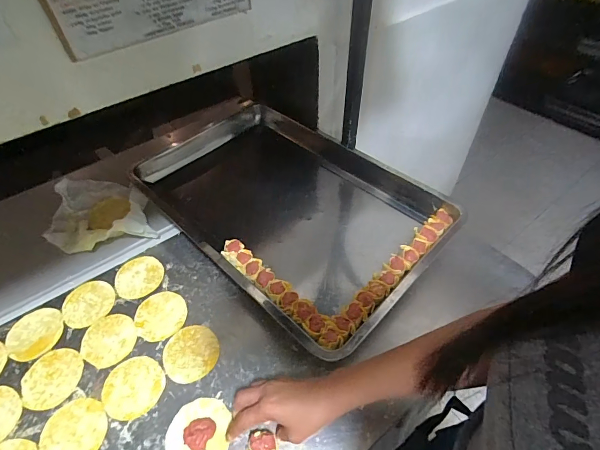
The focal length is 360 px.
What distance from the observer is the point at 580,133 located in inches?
82.74

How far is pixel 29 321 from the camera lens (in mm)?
577

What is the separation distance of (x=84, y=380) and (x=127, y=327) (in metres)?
0.088

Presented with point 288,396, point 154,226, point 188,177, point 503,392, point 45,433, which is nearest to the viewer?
point 503,392

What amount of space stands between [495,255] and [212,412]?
534mm

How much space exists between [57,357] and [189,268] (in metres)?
0.231

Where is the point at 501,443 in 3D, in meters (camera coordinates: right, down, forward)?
(0.114, 0.124, 0.206)

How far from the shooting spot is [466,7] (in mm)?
901

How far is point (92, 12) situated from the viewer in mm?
440

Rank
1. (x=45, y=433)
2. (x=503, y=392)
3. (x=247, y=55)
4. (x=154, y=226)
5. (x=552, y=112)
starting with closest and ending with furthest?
(x=503, y=392) < (x=45, y=433) < (x=247, y=55) < (x=154, y=226) < (x=552, y=112)

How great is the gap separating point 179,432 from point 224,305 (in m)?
0.186

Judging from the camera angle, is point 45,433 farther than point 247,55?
No

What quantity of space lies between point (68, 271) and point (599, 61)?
2.561m

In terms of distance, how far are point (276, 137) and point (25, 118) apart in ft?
1.700

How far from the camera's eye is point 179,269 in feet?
2.102

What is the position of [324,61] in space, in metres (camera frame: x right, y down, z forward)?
(0.050, -0.339, 0.735)

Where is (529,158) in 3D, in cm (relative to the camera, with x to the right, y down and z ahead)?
(128.9, -37.2, 201.7)

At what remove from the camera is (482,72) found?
3.926ft

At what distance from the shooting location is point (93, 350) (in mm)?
543

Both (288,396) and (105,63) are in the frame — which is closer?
(288,396)

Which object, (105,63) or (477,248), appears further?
(477,248)

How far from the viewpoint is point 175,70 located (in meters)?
0.550

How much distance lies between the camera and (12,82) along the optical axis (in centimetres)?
44.0
